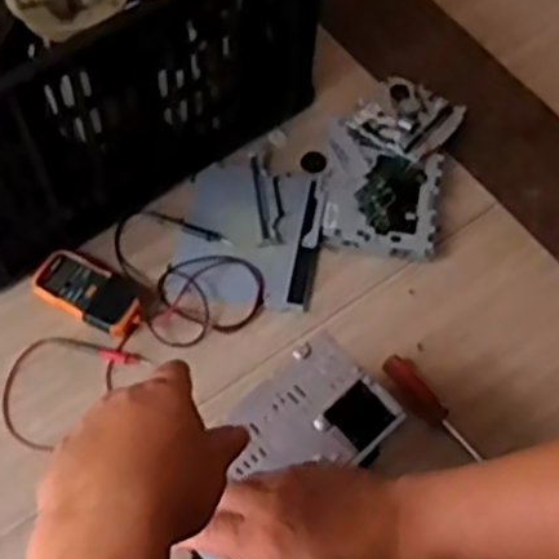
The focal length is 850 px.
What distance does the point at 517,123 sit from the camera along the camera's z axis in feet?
3.50

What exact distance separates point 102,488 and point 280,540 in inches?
6.99

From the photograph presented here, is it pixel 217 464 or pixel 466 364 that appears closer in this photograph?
pixel 217 464

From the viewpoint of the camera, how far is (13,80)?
72.9 cm

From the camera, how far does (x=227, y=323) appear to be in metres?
0.92

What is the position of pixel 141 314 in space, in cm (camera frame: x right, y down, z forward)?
(-14.9, 3.8, 91.5)

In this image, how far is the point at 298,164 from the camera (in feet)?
3.35

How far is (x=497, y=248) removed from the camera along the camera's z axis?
974 mm

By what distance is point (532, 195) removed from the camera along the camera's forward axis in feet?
3.33

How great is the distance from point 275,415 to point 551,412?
0.36 meters

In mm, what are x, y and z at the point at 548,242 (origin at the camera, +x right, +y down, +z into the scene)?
(315, -44, 990)

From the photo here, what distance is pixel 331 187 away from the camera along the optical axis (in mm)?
981

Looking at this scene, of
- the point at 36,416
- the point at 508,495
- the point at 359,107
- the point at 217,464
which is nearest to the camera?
the point at 217,464

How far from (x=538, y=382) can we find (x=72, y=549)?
67.6 centimetres

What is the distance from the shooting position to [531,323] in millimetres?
917

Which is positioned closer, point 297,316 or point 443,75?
point 297,316

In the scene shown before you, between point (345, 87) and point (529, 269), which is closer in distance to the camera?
point (529, 269)

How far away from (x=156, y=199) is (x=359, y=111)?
268 mm

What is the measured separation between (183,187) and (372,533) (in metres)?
0.62

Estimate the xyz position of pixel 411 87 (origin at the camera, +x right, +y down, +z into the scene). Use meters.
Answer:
(0.168, -0.245, 1.084)

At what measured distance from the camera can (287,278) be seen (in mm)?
945

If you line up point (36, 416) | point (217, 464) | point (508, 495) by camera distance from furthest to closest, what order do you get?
point (36, 416) > point (508, 495) > point (217, 464)

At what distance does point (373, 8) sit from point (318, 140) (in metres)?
0.21
